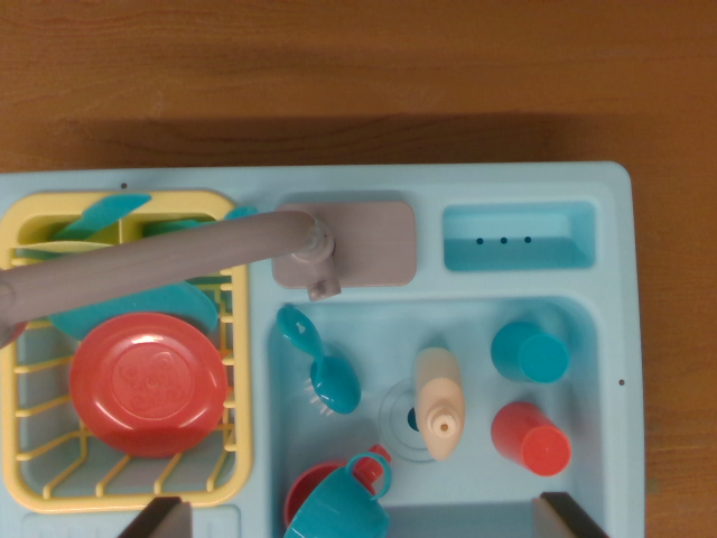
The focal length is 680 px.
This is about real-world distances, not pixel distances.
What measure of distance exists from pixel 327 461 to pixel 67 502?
16.2cm

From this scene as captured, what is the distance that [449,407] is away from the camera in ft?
1.246

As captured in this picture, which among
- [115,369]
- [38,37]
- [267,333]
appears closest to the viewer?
[267,333]

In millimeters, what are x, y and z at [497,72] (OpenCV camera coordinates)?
(101, -153, 514)

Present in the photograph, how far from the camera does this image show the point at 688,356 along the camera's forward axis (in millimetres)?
518

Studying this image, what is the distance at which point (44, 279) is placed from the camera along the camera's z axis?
0.216 m

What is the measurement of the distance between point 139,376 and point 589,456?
292 mm

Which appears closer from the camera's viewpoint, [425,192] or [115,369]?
[425,192]

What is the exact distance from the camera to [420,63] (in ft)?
1.677

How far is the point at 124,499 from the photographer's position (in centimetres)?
39.4

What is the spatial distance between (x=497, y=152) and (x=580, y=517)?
41.3cm

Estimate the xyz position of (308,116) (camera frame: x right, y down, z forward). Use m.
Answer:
(-0.040, -0.119, 0.508)

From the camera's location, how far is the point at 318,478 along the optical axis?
42.3 cm

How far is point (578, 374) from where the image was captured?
0.445 meters

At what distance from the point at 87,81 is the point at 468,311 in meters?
0.322

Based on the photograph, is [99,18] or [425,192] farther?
[99,18]

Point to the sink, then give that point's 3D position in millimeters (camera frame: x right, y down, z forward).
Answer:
[612,337], at (150, 37, 414)

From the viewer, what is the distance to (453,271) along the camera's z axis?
41.1 centimetres
